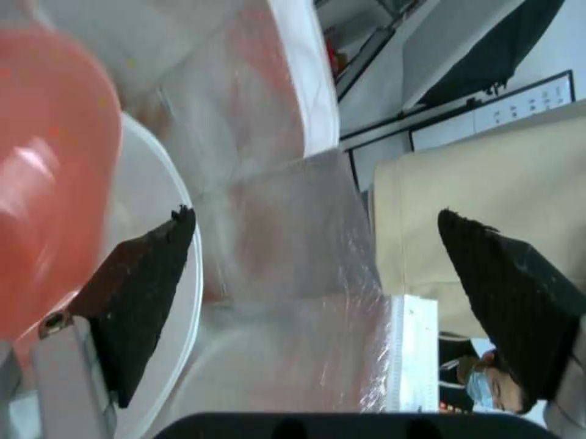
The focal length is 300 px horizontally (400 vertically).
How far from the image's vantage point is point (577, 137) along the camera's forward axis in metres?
0.544

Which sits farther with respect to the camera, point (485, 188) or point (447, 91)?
point (447, 91)

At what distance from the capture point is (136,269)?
0.080 metres

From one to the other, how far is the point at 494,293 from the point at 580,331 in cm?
2.4

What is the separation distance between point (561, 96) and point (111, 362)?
216.0 cm

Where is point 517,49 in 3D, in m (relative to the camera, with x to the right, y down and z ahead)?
(0.830, -0.481, 1.073)

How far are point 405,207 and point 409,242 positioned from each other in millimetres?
63

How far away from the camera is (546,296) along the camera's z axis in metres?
0.076

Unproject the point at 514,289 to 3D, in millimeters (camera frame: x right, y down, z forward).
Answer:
(65, 15, 86)

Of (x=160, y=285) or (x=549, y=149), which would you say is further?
(x=549, y=149)

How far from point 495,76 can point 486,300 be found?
1.413 metres

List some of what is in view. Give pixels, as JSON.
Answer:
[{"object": "red cup", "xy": [48, 171]}, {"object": "round bowl", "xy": [174, 329]}]

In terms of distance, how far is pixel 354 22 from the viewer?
1959 mm

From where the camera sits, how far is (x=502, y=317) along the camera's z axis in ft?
0.301

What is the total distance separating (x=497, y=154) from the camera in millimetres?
616

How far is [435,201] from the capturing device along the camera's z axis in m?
0.656

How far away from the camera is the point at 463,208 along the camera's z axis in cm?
63.6

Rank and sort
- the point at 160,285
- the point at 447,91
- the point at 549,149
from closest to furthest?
the point at 160,285, the point at 549,149, the point at 447,91
